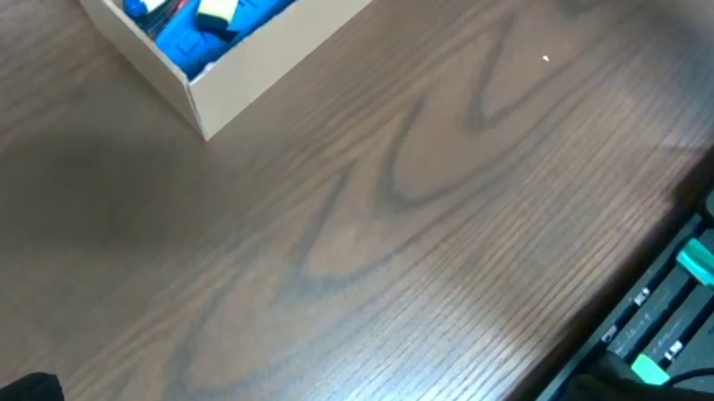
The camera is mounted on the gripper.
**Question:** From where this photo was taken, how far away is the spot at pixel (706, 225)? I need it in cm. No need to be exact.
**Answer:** 43 cm.

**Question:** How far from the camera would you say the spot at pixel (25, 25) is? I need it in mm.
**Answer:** 401 mm.

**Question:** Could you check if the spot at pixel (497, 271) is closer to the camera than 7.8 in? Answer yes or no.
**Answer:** No.

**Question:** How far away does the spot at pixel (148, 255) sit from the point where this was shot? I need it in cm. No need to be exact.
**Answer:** 37 cm.

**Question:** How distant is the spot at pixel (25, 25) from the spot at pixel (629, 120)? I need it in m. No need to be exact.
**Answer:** 0.49 m.

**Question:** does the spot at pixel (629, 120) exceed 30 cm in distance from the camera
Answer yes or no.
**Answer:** Yes.

